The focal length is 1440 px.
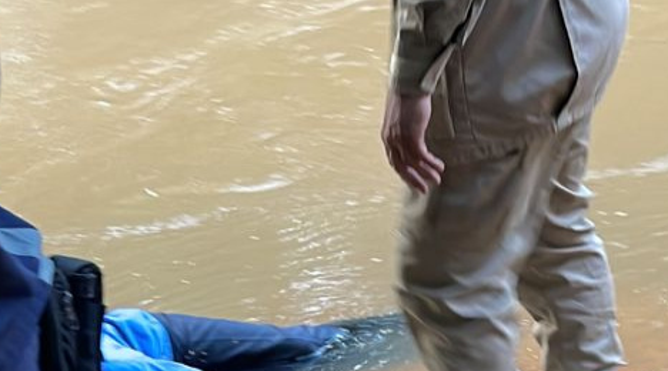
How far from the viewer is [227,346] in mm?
4561

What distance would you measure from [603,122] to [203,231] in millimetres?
1780

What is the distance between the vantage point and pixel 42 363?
6.11 feet

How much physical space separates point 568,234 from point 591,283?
0.13 m

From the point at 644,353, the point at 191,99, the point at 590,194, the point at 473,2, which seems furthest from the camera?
the point at 191,99

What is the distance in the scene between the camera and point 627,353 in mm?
4397

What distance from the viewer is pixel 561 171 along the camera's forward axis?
2902mm

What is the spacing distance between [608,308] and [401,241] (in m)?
0.56

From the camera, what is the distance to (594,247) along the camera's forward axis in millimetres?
3019

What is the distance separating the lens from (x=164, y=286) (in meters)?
5.15

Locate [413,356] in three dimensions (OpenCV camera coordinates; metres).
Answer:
(0.25, 0.53, 4.49)

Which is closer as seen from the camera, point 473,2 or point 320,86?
point 473,2

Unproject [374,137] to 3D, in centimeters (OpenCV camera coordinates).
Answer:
(17, -20, 607)

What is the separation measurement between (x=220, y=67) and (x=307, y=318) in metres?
2.32

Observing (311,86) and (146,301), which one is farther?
(311,86)

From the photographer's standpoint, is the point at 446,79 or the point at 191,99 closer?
the point at 446,79

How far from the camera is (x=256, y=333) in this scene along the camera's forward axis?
180 inches

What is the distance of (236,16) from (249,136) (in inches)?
60.6

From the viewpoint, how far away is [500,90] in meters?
2.62

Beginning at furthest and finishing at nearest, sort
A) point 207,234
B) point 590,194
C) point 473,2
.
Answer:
point 207,234
point 590,194
point 473,2

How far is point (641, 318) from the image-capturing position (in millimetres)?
4592

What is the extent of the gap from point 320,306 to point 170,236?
803mm

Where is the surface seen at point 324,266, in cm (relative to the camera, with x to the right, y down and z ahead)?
(-3, 29, 512)
